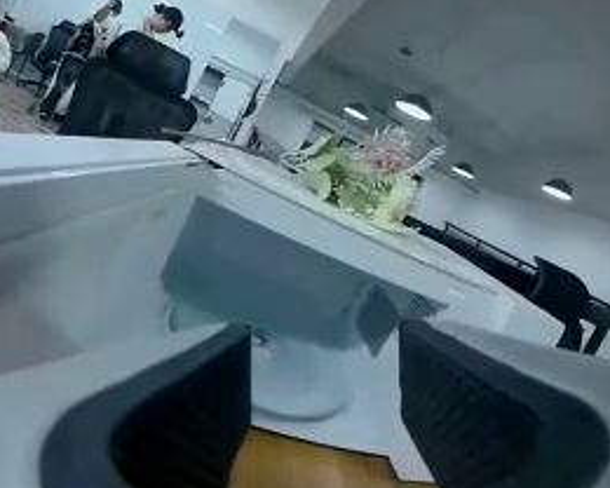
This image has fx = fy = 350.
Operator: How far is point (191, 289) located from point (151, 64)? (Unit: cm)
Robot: 107.9 centimetres
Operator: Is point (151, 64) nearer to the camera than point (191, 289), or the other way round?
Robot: point (191, 289)
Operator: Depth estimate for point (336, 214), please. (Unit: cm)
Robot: 33.8 centimetres
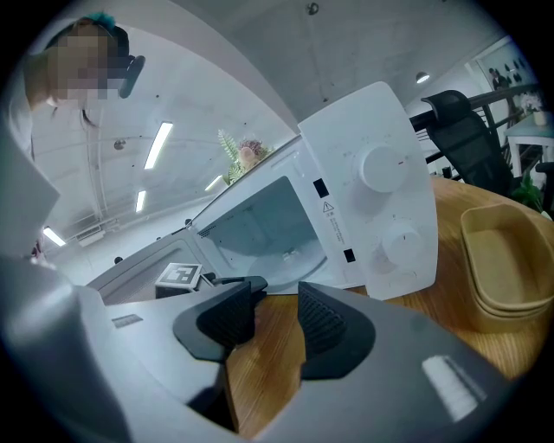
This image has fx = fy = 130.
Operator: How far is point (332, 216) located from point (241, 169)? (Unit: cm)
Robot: 19.8 centimetres
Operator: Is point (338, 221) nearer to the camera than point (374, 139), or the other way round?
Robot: point (374, 139)
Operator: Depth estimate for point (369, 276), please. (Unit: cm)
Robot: 13.5 centimetres
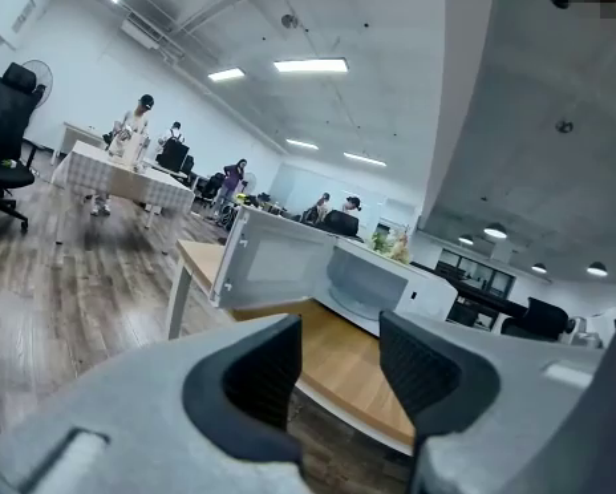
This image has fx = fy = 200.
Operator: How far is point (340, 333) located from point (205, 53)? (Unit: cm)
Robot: 552.9 centimetres
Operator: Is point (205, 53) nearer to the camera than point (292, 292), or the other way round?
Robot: point (292, 292)
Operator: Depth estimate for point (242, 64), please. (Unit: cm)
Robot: 317.1 centimetres
